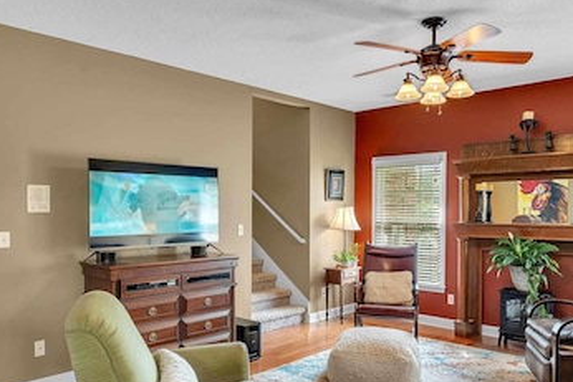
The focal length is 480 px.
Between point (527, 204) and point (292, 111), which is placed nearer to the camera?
point (527, 204)

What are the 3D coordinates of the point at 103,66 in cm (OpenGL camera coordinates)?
(-148, 100, -398)

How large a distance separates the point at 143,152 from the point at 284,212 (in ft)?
7.80

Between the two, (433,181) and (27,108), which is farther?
(433,181)

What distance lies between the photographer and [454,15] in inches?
126

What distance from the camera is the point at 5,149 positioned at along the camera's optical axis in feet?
11.3

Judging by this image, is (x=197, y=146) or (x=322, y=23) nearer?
(x=322, y=23)

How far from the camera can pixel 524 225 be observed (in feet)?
15.9

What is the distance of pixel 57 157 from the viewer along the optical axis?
3.71m

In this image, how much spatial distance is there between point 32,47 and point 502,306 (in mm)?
4747

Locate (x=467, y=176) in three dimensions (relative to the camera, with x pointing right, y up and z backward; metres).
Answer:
(2.00, 0.16, -5.28)

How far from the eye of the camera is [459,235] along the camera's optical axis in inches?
209

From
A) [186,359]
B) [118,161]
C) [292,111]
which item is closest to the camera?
[186,359]

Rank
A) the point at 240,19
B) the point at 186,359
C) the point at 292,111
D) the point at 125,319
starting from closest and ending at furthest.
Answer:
1. the point at 125,319
2. the point at 186,359
3. the point at 240,19
4. the point at 292,111

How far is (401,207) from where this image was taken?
6.01 meters

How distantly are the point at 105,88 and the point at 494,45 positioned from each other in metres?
3.13

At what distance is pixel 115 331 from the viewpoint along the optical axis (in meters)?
1.88

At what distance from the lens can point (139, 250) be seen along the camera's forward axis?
4.14 m

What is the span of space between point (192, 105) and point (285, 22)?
1.55 metres

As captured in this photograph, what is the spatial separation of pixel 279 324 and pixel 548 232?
3026 millimetres

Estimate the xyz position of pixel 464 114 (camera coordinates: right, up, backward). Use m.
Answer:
(2.01, 0.85, -5.43)

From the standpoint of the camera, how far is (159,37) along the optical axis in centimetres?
368

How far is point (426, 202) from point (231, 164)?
245 cm
